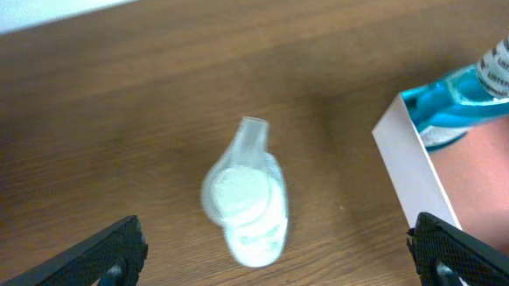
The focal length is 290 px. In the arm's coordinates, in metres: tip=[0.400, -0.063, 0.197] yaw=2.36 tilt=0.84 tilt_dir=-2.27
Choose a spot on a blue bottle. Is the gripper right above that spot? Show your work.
Blue bottle: pixel (484, 90)
Going straight down, the gripper lands at: (296, 239)
Offset right in the image ≈ 0.121 m
Offset up in the image ≈ 0.085 m
Image right, in the arm's axes = (cos(yaw), sin(yaw)) = (cos(2.36), sin(2.36)) = (-0.710, 0.704)
Image up, in the arm's axes = (-sin(yaw), cos(yaw)) = (-0.704, -0.710)
Move = offset right × image right + offset up × image up = 0.121 × (-0.710, 0.704) + 0.085 × (-0.704, -0.710) = (-0.146, 0.025) m
Goal = tip + move = (0.400, -0.063) + (-0.146, 0.025) = (0.254, -0.038) m
Length of the move = √((-0.146)² + 0.025²) = 0.148 m
Lined up (within 0.02 m)? 0.148 ≥ 0.02, so no
